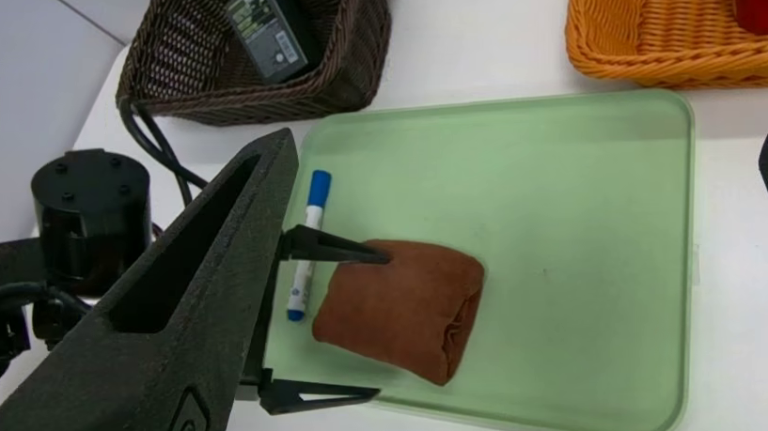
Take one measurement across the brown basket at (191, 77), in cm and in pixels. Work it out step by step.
Real size ~ 29.5 cm
Edges: (125, 63), (386, 8)
Size in pixels = sqrt((386 - 125)**2 + (63 - 8)**2) = 267 px
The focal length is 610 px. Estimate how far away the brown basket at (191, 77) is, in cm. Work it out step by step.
Distance = focal length * real size / size in pixels = 610 * 29.5 / 267 = 67.4 cm
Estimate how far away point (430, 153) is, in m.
0.570
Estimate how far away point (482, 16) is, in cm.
62.5
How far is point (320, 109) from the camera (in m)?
0.614
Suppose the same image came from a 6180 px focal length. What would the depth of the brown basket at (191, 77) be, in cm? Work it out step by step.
Distance = focal length * real size / size in pixels = 6180 * 29.5 / 267 = 682.8 cm
